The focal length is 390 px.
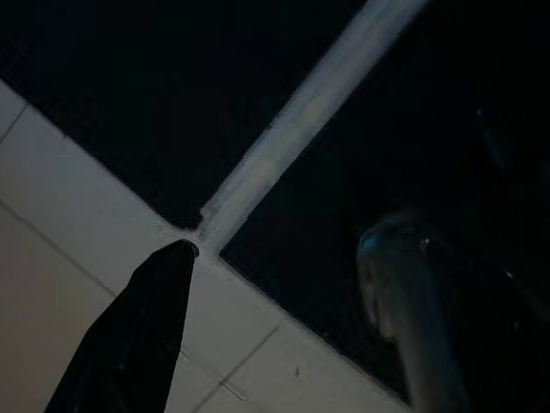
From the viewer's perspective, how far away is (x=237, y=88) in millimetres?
471

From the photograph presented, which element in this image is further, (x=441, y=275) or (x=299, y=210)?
(x=299, y=210)

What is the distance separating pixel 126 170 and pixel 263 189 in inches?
7.13

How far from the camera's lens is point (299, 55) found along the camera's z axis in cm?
45.5

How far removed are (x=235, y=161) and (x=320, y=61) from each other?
0.157 metres

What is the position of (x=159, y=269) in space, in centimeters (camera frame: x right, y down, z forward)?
(-2.6, 1.4, 8.9)

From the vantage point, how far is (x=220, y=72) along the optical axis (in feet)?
1.539

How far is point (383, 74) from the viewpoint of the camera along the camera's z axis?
1.456 ft

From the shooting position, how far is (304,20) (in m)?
0.448

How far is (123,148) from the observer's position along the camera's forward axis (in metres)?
0.505

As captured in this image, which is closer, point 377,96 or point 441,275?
point 441,275

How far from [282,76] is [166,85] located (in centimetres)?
14.2

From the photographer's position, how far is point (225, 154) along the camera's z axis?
49.0 centimetres

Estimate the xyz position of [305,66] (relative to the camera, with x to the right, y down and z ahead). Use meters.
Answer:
(0.037, -0.165, 0.456)

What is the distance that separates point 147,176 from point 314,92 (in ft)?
0.778

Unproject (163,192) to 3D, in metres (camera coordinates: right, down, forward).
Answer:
(-0.145, -0.018, 0.512)

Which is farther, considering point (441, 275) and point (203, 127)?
point (203, 127)

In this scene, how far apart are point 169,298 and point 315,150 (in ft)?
1.302

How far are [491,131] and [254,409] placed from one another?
52.3cm

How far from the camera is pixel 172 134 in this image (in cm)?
49.2

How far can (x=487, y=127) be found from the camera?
1.379 feet
